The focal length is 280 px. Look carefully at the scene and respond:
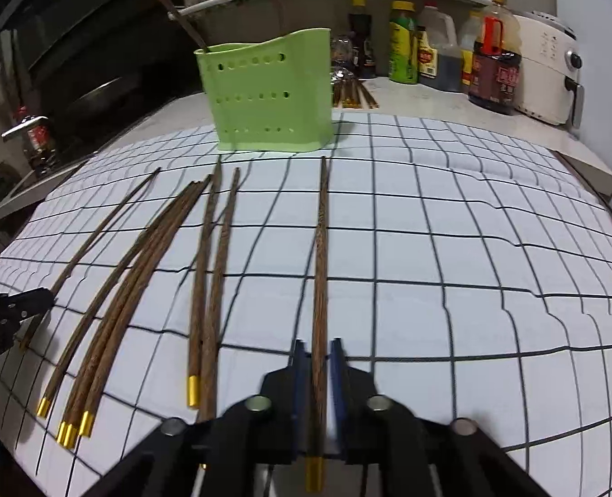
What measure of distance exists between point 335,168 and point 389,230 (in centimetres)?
9.8

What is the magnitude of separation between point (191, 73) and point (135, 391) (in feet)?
3.042

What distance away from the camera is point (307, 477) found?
8.4 centimetres

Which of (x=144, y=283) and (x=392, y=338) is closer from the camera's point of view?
(x=392, y=338)

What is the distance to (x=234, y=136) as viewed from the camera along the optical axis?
311mm

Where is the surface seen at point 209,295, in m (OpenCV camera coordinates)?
(-0.058, 0.027, 0.160)

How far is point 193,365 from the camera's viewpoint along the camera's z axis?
12.4 cm

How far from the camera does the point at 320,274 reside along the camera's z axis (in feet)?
0.526

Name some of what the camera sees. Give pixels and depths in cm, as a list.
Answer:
- holder [266, 93]: 25.7 cm

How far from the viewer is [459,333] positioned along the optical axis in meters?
0.122

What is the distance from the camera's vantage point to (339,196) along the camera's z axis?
0.220 m

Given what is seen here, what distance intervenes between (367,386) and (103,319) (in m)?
0.176

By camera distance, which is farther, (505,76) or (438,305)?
(505,76)

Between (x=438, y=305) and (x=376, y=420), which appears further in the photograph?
(x=438, y=305)

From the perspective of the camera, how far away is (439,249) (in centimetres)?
16.8

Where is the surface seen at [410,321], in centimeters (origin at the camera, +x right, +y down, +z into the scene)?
(5.4, 3.7, 13.2)

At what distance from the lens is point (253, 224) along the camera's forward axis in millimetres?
204

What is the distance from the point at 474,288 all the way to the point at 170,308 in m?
0.184
